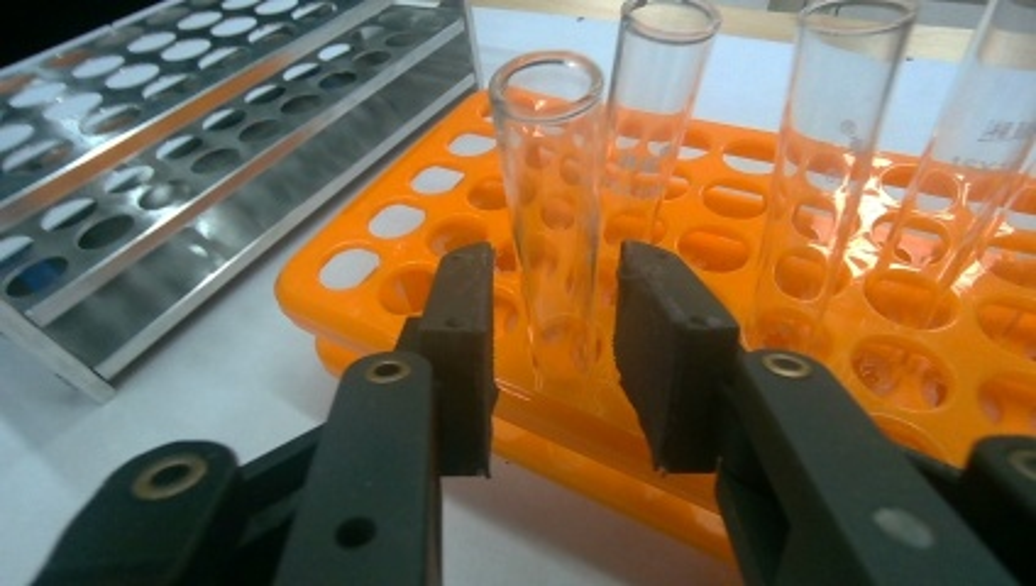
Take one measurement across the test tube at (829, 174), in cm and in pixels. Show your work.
Real size ≈ 1.5 cm
Endpoints: (775, 161), (863, 183)
Size in the image = sqrt((863 - 775)^2 + (183 - 161)^2) = 91 px
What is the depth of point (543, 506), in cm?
14.7
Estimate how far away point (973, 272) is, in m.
0.12
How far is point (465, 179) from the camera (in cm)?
17.2
